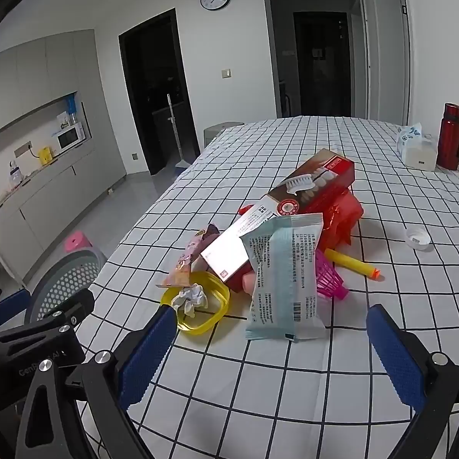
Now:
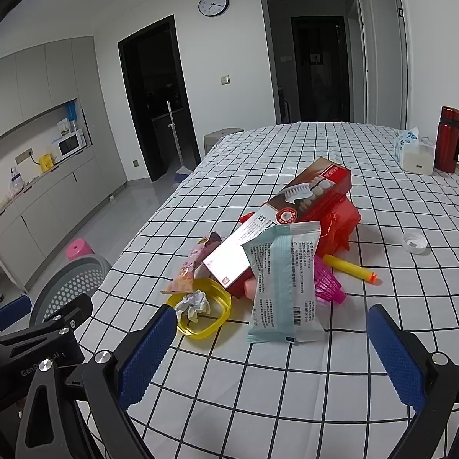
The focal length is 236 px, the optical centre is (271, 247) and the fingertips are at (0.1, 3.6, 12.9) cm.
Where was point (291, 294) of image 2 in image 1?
[292, 289]
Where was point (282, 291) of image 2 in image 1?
[282, 286]
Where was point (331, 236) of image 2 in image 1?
[333, 229]
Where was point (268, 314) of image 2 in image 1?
[267, 310]
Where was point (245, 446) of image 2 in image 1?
[242, 448]
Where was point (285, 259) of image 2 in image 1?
[285, 252]
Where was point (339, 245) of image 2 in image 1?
[341, 239]
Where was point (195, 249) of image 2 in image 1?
[192, 242]
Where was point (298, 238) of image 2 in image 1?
[300, 231]
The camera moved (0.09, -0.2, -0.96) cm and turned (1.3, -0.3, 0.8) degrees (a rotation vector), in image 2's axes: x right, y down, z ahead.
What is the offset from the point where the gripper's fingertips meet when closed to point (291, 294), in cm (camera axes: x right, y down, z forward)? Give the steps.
In image 1: (292, 289)
Lens distortion: small
Corrected for the turn = (292, 289) rotated by (-1.3, 0.3, -0.8) degrees = (294, 294)
Disparity in x = 294 - 291 = 3 px, too small to triangulate
Estimated depth ≈ 20.3 cm
Right of the camera = (x - centre x) · depth / focal length = (291 - 271) · 20.3 / 236 = 1.7 cm
Down from the camera = (y - centre y) · depth / focal length = (294 - 247) · 20.3 / 236 = 4.0 cm
From the fingertips = (right, down, depth) - fingertips = (1.7, 4.0, 20.3) - (0.1, 3.6, 12.9) = (1.6, 0.4, 7.4) cm
Between the fingers? no
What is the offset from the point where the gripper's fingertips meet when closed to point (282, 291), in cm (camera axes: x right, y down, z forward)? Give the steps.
In image 1: (282, 286)
Lens distortion: small
Corrected for the turn = (282, 286) rotated by (-1.3, 0.3, -0.8) degrees = (284, 291)
Disparity in x = 284 - 282 = 2 px, too small to triangulate
Estimated depth ≈ 20.3 cm
Right of the camera = (x - centre x) · depth / focal length = (282 - 271) · 20.3 / 236 = 0.9 cm
Down from the camera = (y - centre y) · depth / focal length = (291 - 247) · 20.3 / 236 = 3.8 cm
From the fingertips = (right, down, depth) - fingertips = (0.9, 3.8, 20.3) - (0.1, 3.6, 12.9) = (0.8, 0.2, 7.4) cm
Between the fingers? no
